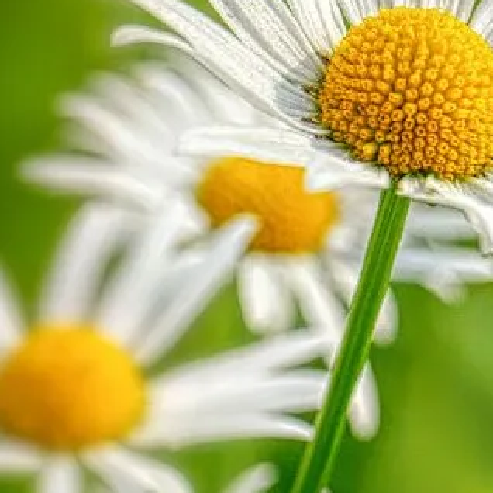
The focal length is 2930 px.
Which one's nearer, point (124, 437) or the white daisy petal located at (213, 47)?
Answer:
white daisy petal located at (213, 47)
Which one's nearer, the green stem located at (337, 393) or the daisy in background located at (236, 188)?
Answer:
green stem
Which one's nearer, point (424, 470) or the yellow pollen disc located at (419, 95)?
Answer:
yellow pollen disc located at (419, 95)
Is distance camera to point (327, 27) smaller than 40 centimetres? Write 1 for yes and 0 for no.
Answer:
1
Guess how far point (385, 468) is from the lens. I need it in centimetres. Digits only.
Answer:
35.9
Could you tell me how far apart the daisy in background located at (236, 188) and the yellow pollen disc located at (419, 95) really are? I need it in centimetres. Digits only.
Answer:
8.7
